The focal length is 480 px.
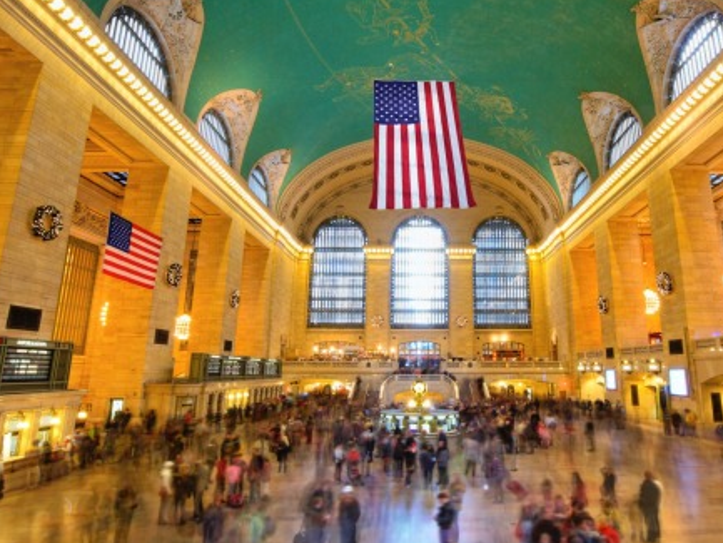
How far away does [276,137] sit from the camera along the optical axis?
2691 centimetres

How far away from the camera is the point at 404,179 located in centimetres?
1297

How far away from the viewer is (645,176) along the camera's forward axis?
63.1 feet

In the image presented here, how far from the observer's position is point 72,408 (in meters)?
12.7

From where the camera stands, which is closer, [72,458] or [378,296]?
[72,458]

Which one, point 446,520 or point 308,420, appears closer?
point 446,520

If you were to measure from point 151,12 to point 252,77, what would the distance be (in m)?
5.11

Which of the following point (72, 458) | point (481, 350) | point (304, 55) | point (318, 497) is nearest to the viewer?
point (318, 497)

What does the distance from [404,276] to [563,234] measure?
45.6 feet

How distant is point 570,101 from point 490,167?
1291 centimetres

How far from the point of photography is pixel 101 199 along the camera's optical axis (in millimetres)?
25464

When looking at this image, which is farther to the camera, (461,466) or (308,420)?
(308,420)

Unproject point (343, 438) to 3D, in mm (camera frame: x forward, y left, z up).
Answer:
(12347, 406, -4252)

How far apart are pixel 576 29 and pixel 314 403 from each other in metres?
20.3

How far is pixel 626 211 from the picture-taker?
71.6ft

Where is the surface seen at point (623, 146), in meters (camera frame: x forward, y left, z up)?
(21.82, -12.76, 6.09)

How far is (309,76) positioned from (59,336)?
16.7m

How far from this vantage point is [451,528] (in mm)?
5831

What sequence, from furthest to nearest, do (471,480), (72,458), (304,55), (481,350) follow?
(481,350) > (304,55) > (72,458) > (471,480)

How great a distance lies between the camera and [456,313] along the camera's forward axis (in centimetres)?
3848

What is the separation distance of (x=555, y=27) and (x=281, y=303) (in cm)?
2383

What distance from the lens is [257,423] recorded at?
19.5 metres

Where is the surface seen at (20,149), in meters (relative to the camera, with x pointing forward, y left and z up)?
(12.33, 7.84, 2.85)
